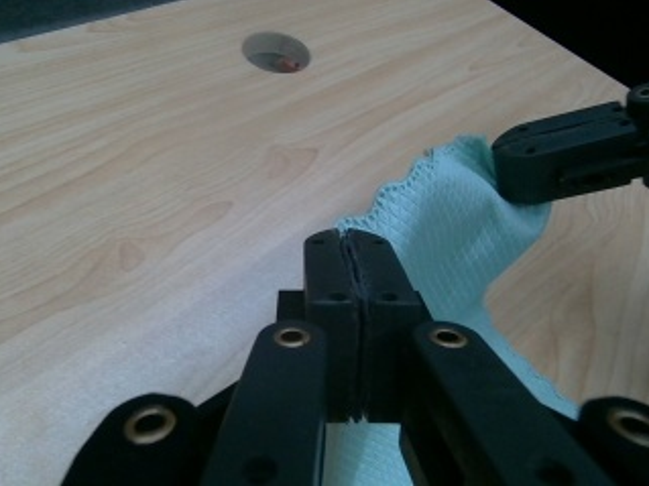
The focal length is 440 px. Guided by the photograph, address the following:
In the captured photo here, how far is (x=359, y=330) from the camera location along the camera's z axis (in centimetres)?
8.2

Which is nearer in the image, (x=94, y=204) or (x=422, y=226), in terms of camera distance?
(x=422, y=226)

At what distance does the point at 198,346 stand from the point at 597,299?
0.706ft

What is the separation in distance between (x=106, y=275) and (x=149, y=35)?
19.2 centimetres

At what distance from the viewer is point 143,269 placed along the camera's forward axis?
0.658 feet

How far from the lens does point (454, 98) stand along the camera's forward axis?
33.4 centimetres

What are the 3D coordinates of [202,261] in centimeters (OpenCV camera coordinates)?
(-5.9, 0.9, 21.0)

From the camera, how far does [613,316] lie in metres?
0.25

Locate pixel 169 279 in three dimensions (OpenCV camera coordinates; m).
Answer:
(-0.072, 0.017, 0.201)

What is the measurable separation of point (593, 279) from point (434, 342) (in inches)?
9.12

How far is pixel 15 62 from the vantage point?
0.841 feet

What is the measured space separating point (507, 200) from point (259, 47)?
0.769ft

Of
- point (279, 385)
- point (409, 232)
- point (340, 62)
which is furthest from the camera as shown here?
point (340, 62)

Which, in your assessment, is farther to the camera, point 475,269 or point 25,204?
point 25,204

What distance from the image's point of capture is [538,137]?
15.3 centimetres

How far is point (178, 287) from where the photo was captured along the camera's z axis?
0.654 feet

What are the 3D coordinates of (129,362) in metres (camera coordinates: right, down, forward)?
(-0.080, 0.049, 0.176)

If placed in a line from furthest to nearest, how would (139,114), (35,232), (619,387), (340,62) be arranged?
(340,62), (139,114), (619,387), (35,232)

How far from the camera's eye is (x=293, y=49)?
1.068ft

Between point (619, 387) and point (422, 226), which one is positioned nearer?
point (422, 226)

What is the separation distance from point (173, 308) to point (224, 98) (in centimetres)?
14.9

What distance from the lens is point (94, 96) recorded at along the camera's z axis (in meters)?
0.26

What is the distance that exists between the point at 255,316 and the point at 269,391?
0.14 m
